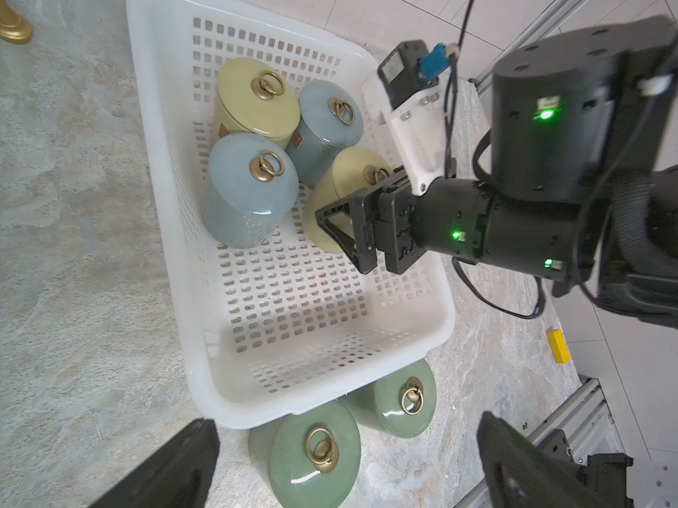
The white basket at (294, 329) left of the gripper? yes
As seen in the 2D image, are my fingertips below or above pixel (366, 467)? above
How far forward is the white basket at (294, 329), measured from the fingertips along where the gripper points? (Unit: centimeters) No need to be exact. 20 centimeters
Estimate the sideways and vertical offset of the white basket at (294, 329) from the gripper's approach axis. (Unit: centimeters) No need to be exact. 6 centimeters to the left, 12 centimeters down
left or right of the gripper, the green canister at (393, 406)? right
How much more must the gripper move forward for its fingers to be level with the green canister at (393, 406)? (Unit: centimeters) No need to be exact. 12 centimeters
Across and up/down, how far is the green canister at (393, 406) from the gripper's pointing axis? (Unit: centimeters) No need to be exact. 4 centimeters to the right, 15 centimeters down
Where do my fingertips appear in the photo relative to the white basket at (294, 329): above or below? below
